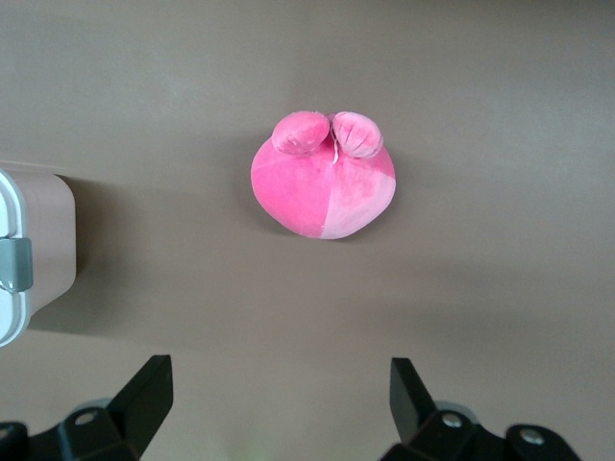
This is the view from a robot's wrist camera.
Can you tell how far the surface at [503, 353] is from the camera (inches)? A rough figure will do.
23in
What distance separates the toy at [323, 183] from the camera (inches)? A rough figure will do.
16in
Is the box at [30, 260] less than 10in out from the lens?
no
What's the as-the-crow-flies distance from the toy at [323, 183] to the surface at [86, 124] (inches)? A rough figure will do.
15in
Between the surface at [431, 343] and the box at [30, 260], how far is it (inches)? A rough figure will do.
22in
